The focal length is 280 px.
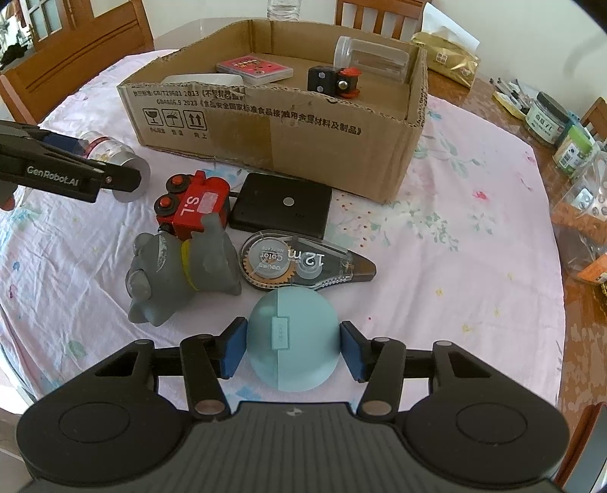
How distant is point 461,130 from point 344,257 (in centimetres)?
25.9

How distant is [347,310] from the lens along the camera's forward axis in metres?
0.171

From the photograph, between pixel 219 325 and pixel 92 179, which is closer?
pixel 92 179

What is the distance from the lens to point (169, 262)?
0.141m

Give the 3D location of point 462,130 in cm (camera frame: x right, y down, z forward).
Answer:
(21.0, -16.2, 28.0)

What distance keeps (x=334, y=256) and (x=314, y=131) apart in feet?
0.273

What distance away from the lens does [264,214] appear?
19.4cm

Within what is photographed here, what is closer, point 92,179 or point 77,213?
point 92,179

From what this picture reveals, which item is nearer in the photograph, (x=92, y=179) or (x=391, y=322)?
(x=92, y=179)

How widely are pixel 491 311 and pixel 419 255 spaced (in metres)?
0.073

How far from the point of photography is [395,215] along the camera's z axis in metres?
0.208

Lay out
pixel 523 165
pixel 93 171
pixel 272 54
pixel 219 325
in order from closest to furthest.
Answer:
pixel 93 171
pixel 219 325
pixel 523 165
pixel 272 54

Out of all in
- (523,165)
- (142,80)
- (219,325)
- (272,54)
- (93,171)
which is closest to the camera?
(93,171)

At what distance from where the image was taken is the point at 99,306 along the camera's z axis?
0.539 feet

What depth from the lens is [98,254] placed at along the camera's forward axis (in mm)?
184

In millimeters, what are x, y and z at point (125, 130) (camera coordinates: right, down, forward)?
(-194, -149, 257)

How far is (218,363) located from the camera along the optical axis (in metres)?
0.092

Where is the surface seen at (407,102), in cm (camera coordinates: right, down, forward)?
(12.8, -17.9, 26.6)

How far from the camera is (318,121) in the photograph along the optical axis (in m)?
0.163

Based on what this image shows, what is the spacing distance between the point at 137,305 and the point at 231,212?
92 mm

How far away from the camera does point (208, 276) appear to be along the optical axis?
0.484 ft

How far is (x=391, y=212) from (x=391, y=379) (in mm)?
164

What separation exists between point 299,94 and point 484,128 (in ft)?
1.002
